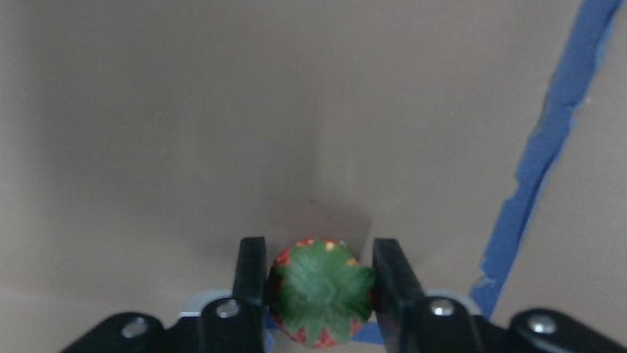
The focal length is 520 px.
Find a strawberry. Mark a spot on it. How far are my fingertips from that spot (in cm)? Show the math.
Where the fingertips would meet: at (320, 272), depth ≈ 15.9 cm
Strawberry: at (320, 284), depth ≈ 14.1 cm
Ahead = object depth - fingertip depth = 14.1 - 15.9 = -1.8 cm
Right of the fingertips ≈ -0.1 cm
Down from the fingertips ≈ -0.1 cm
Distance = sqrt(ahead^2 + right^2 + down^2) = sqrt((-1.8)^2 + (-0.1)^2 + (-0.1)^2) = 1.8 cm
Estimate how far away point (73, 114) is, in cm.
14.7
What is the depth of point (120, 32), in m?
0.136
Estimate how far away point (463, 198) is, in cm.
15.2
